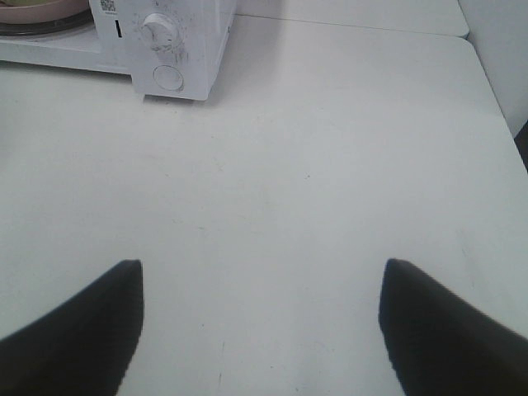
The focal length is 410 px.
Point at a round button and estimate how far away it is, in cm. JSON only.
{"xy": [167, 77], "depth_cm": 49.6}
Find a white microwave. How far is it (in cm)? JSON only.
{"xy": [167, 43], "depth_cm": 44.0}
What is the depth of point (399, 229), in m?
0.429
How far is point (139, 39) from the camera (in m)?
0.459
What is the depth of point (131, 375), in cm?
32.9
